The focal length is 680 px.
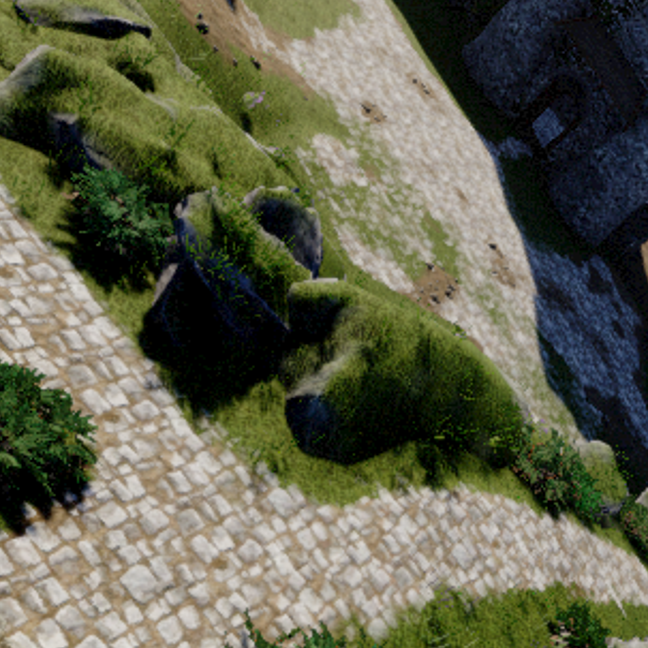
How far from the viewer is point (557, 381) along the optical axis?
25.1 m

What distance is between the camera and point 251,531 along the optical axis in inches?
435

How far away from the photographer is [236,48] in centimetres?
2314

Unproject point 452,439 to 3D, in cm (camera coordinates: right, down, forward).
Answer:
(289, 260, 1497)

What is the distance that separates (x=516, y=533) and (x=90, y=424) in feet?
29.6

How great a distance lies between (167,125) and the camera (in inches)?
618

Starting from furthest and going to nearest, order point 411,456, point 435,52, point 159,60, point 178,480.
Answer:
point 435,52
point 159,60
point 411,456
point 178,480

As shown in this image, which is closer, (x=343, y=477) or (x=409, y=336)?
(x=343, y=477)

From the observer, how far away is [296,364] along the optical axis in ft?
44.0

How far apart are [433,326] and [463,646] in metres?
7.00

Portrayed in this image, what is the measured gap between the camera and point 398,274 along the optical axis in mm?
22782

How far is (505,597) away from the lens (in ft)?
42.4

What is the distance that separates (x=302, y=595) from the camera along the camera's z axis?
35.1 feet

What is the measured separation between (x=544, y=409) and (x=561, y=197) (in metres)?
16.3

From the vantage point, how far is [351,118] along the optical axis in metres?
26.6

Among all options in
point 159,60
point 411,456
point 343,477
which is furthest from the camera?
point 159,60

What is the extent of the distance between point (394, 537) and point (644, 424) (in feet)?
67.8

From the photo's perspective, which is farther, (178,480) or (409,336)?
(409,336)

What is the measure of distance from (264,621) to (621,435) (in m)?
21.3

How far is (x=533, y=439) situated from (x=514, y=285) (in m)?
10.7

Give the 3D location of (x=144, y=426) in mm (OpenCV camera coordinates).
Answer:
(-2700, 1690, 11391)

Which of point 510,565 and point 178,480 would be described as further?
point 510,565

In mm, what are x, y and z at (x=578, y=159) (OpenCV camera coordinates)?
(13342, -8480, 35641)
